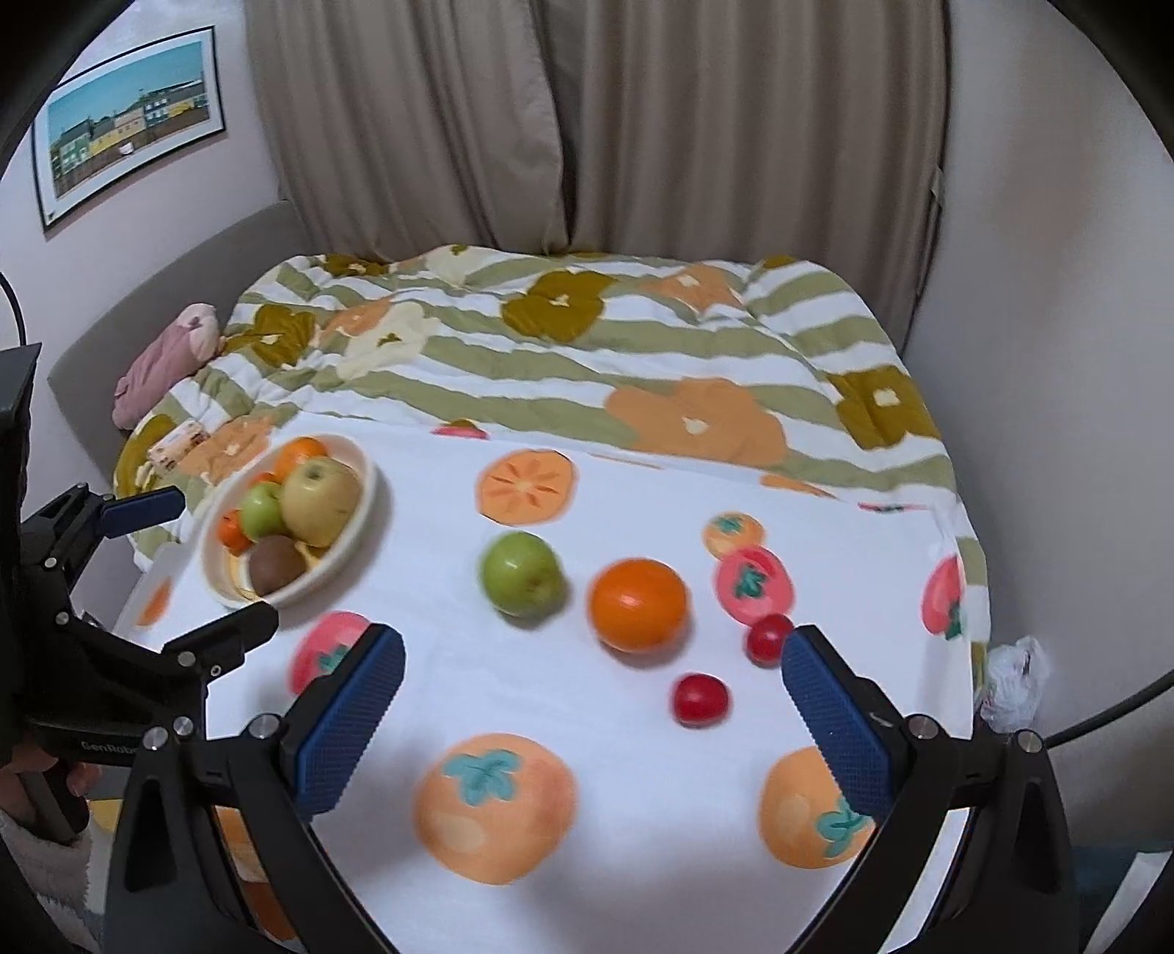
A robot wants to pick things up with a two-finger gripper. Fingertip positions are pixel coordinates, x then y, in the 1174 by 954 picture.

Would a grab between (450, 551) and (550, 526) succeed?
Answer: No

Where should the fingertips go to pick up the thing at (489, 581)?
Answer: [[470, 602], [577, 567]]

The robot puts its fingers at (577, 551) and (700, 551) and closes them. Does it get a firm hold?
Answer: No

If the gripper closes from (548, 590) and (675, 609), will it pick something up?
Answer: No

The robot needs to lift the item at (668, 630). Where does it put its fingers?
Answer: [[572, 609], [703, 620]]

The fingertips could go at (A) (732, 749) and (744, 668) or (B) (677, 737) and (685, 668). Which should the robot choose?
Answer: B

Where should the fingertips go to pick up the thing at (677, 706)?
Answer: [[690, 751], [707, 658]]

